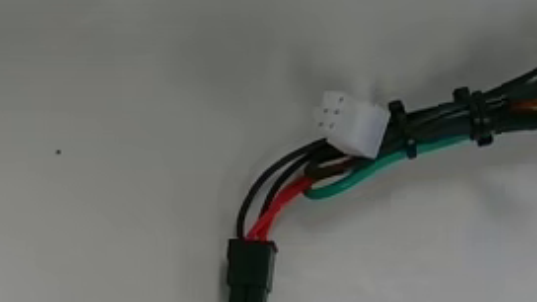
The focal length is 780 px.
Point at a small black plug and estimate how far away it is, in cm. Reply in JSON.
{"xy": [247, 269], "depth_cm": 23.8}
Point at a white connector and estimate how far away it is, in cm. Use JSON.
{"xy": [350, 125], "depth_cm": 22.1}
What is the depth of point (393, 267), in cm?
24.8
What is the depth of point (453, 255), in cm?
24.7
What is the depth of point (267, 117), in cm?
25.7
